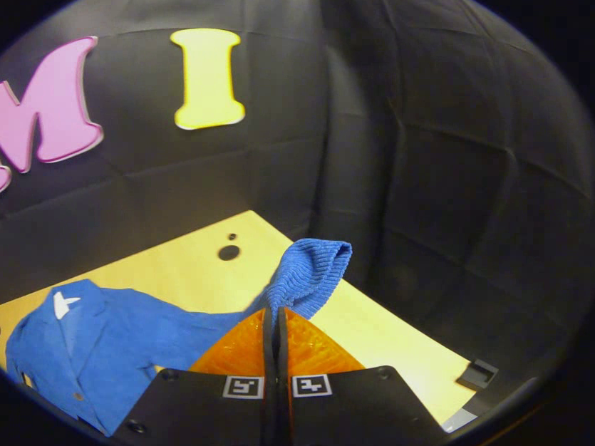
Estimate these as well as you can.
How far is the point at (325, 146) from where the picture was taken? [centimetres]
about 75.0 centimetres

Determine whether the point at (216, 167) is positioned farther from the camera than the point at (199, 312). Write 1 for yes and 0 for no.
1

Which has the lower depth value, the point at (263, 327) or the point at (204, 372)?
the point at (204, 372)

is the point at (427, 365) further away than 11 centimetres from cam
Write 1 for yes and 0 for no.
1

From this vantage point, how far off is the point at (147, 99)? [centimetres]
about 32.1 centimetres

